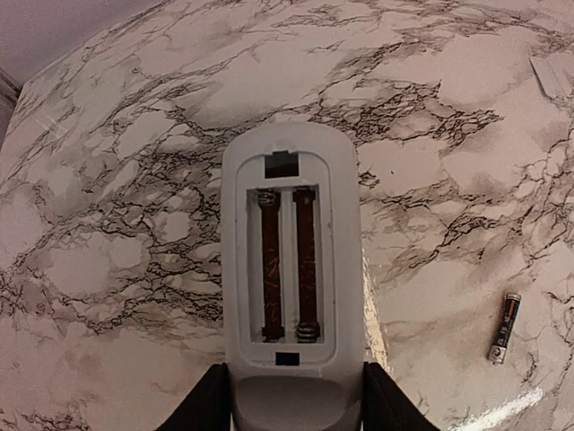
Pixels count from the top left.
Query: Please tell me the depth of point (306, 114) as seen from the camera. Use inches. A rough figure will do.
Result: 8 inches or so.
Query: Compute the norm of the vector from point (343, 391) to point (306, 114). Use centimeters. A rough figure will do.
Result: It's about 18 centimeters.
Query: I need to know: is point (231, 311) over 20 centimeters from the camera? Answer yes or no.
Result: no
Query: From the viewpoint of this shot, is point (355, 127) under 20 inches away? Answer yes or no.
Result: yes
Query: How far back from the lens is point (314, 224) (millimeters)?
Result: Its depth is about 85 millimeters.
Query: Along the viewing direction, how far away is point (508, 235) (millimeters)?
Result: I'd say 160 millimeters.
